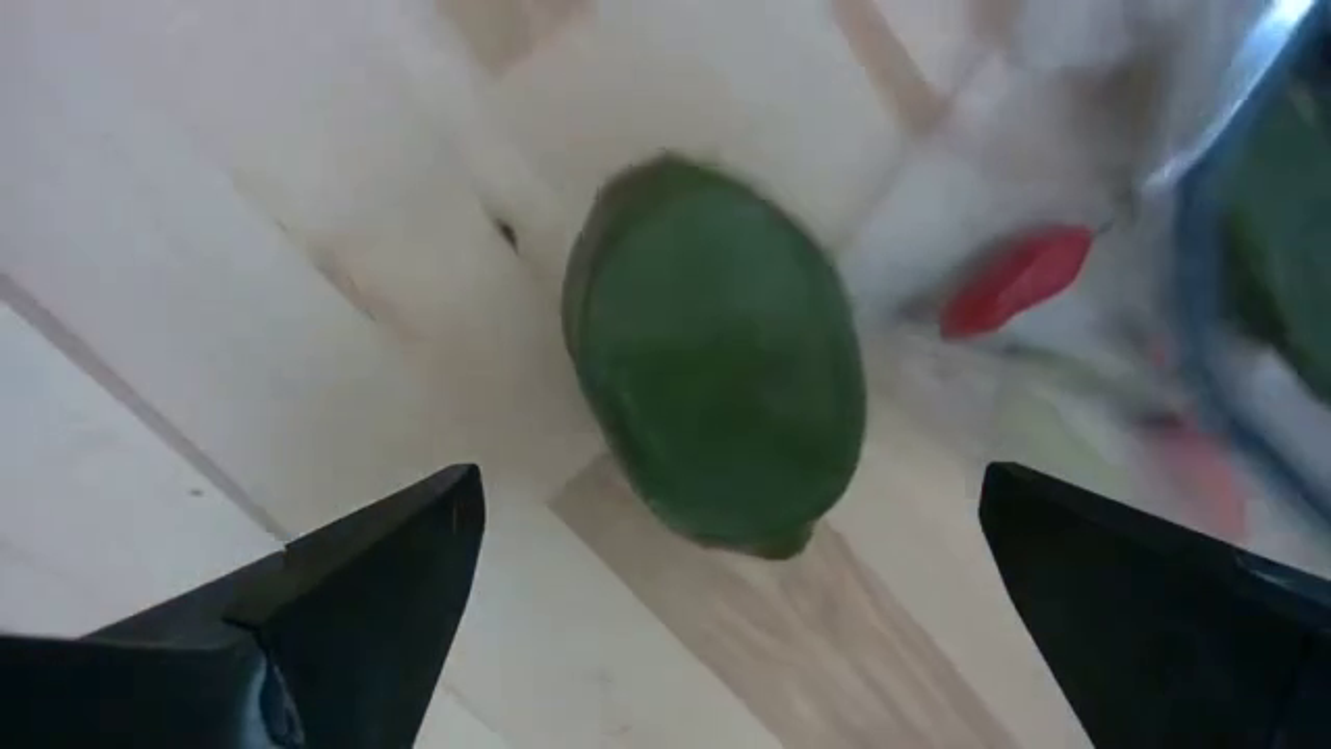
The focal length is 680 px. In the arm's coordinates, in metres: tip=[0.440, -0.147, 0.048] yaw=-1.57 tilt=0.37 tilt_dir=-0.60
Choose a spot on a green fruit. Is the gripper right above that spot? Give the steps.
Green fruit: pixel (710, 331)
Spot straight below the gripper: (721, 490)
Gap right in the image: about -0.002 m
Gap up in the image: about 0.027 m
Image right, in the arm's axes = (cos(yaw), sin(yaw)) = (cos(-1.57), sin(-1.57)) = (0.001, -1.000)
Image up, in the arm's axes = (-sin(yaw), cos(yaw)) = (1.000, 0.001)
Move = gap right * image right + gap up * image up = -0.002 * (0.001, -1.000) + 0.027 * (1.000, 0.001) = (0.027, 0.002) m
Target = tip + move = (0.440, -0.147) + (0.027, 0.002) = (0.467, -0.145) m
Distance to move = sqrt(0.027^2 + 0.002^2) = 0.027 m
Lined up (within 0.02 m)? 0.027 >= 0.02, so no
